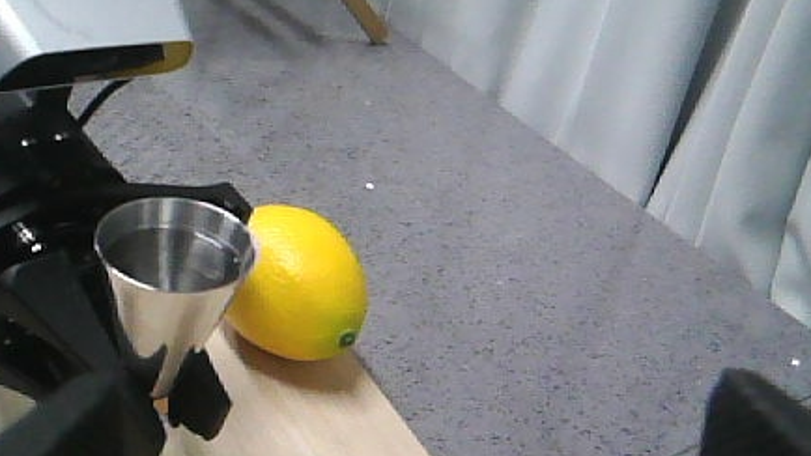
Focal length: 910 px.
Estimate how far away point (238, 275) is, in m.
0.28
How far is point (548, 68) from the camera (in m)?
0.81
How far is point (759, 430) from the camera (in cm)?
10.0
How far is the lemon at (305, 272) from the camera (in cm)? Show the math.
Actual size ≈ 6.7 cm
Edge pixels: (285, 355), (320, 216)
Apparent size = √((320 - 285)² + (355 - 216)²) = 143 px
Distance from the camera = focal length × actual size / apparent size = 910 × 6.7 / 143 = 42.6 cm
